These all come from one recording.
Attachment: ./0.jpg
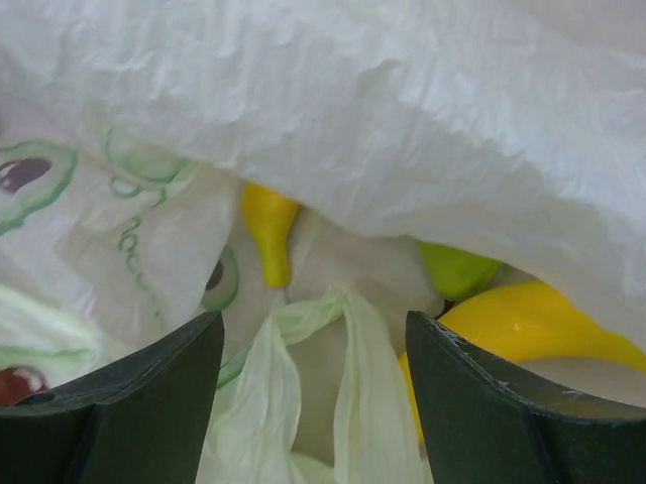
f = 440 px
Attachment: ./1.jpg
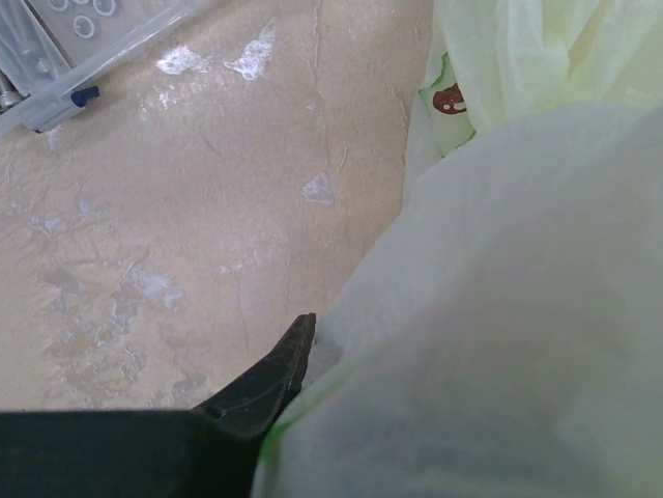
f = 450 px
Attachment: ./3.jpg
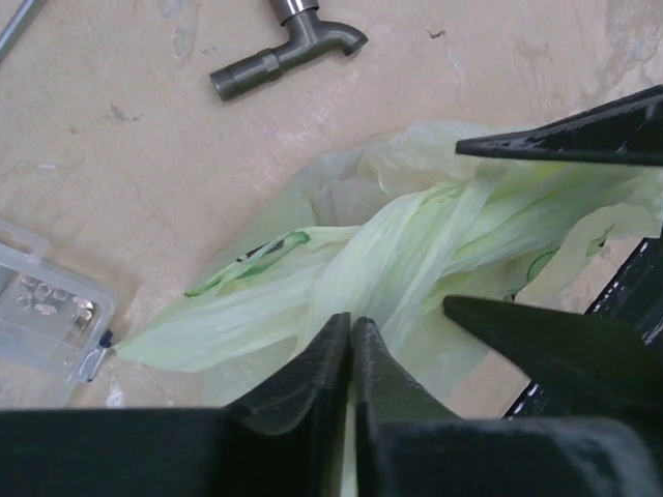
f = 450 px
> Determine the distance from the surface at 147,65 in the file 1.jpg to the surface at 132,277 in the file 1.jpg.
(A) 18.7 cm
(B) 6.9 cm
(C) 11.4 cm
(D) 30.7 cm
(C)
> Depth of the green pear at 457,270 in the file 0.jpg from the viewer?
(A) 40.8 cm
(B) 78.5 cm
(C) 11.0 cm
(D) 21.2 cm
(D)
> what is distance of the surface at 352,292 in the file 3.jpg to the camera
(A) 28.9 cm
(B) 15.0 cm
(B)
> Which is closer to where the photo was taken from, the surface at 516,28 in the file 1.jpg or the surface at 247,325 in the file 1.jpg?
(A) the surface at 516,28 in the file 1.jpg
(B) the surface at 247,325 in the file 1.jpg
(A)
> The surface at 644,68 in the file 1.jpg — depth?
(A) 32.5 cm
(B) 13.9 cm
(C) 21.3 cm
(C)
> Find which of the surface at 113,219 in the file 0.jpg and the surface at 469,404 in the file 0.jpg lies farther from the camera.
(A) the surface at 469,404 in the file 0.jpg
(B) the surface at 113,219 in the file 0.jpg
(B)
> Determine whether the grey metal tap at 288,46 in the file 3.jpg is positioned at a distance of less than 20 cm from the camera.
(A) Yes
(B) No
(B)
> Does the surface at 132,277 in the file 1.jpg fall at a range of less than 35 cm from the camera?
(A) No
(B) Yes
(B)
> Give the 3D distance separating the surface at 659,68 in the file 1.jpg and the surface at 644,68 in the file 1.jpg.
0.8 cm
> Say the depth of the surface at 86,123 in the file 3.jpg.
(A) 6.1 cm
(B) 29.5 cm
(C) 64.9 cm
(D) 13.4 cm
(B)
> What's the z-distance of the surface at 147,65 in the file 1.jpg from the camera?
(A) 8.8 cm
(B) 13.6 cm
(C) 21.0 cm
(C)
